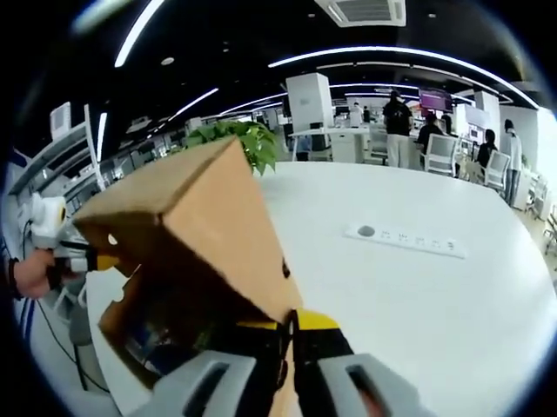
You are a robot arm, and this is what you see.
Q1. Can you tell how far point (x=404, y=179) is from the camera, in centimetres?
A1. about 62 centimetres

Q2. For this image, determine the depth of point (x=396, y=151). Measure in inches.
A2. about 84 inches

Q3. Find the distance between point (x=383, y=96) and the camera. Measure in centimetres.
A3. about 428 centimetres

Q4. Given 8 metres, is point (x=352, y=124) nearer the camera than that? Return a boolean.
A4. true

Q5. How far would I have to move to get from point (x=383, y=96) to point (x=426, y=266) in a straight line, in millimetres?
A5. about 6497 millimetres

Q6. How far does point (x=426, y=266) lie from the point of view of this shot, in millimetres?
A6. about 263 millimetres

